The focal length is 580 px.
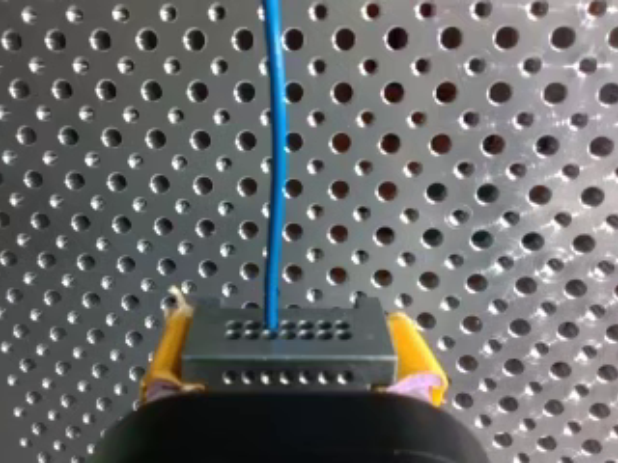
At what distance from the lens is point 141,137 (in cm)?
25.2

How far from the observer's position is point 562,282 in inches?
9.98

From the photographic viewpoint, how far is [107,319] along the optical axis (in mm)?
284

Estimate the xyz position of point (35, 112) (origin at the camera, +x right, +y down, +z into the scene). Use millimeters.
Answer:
(-121, -52, 254)

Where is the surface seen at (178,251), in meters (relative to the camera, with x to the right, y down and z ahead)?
(-0.061, 0.009, 0.268)

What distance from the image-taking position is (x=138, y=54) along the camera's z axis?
0.789 feet

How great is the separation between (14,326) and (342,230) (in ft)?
0.576

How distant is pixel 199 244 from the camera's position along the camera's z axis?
0.265m

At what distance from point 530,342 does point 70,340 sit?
0.222m

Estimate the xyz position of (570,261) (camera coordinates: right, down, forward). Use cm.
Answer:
(11.0, 1.3, 25.0)

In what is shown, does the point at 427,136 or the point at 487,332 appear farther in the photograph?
the point at 487,332

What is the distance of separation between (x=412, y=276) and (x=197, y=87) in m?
0.124

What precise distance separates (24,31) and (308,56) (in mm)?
120

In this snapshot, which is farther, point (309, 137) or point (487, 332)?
point (487, 332)

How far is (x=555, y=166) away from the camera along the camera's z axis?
0.783ft

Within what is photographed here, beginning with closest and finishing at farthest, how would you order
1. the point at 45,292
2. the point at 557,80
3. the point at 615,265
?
the point at 557,80, the point at 615,265, the point at 45,292

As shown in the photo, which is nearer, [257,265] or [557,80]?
[557,80]

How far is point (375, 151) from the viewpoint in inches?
9.60

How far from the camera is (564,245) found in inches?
9.78

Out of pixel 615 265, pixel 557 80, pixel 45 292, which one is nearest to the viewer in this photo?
pixel 557 80

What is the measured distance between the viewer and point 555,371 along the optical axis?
27.0cm

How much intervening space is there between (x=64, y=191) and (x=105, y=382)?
0.103 metres
